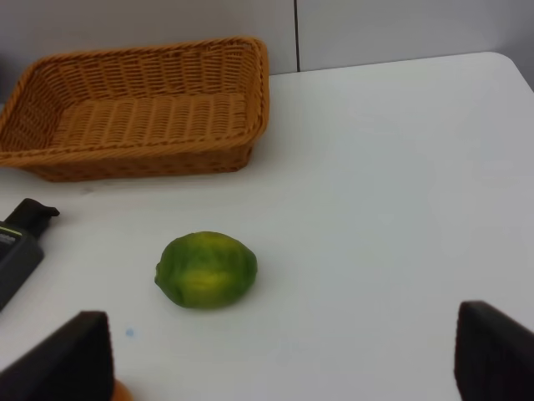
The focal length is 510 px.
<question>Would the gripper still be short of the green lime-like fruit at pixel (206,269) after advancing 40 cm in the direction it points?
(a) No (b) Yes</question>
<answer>a</answer>
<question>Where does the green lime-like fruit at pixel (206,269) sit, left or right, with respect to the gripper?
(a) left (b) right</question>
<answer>a</answer>
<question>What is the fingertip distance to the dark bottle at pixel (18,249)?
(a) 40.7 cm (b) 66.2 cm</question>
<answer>a</answer>
